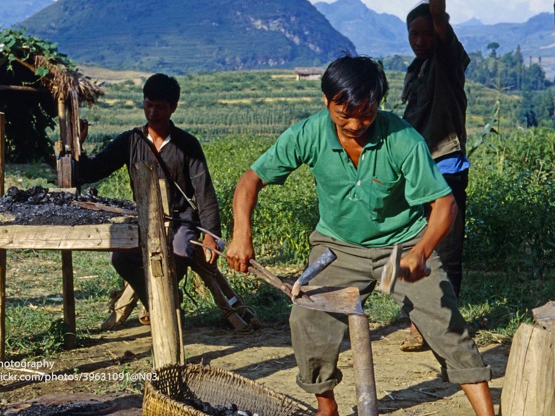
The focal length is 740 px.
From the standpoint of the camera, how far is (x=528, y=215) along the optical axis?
6990mm

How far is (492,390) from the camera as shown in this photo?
4.23m

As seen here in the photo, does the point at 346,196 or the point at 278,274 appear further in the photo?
the point at 278,274

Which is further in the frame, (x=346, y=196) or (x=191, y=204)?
(x=191, y=204)

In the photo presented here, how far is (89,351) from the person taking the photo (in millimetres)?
4946

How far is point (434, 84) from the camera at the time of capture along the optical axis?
449 cm

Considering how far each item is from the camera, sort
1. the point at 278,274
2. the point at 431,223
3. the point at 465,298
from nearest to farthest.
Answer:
1. the point at 431,223
2. the point at 465,298
3. the point at 278,274

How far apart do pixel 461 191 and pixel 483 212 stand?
2834 mm

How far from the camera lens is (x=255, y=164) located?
3268 millimetres

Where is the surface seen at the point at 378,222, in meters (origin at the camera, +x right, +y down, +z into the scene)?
(0.45, 0.07, 3.31)

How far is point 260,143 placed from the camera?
61.5 feet

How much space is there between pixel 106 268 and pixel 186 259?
9.44 feet

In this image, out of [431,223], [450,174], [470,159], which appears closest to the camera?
[431,223]

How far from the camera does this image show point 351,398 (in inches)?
161

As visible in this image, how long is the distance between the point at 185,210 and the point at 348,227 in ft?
6.18

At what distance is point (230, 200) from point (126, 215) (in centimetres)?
447

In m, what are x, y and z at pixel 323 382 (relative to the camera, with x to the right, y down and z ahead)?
(0.22, 0.81, 3.46)

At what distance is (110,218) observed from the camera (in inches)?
159

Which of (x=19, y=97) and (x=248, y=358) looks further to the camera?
(x=19, y=97)

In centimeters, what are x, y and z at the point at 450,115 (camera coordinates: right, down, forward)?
(103, -55, 446)

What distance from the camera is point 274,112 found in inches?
2145

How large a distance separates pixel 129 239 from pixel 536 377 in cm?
208

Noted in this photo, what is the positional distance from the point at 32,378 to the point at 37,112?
43.7 feet
